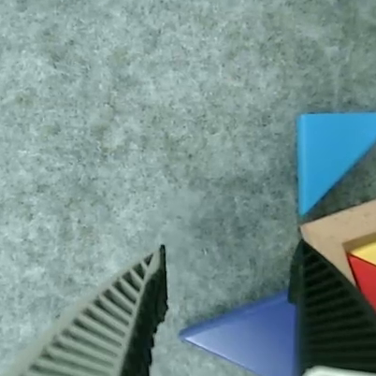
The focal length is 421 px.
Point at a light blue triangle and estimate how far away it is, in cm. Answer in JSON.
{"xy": [333, 148], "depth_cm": 14.3}
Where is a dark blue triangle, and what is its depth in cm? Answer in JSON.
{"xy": [253, 335], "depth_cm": 14.5}
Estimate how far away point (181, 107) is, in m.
0.161
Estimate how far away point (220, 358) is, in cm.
15.5
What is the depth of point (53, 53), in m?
0.167
